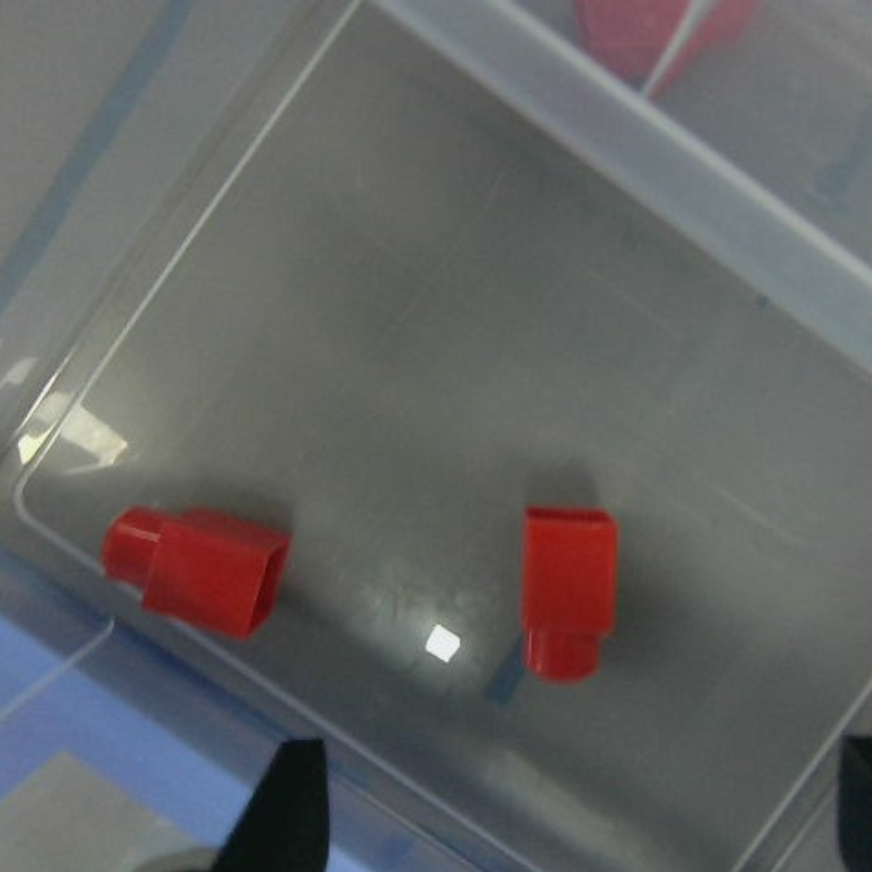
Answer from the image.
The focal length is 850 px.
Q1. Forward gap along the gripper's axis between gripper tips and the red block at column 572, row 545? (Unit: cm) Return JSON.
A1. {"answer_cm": 12.8}

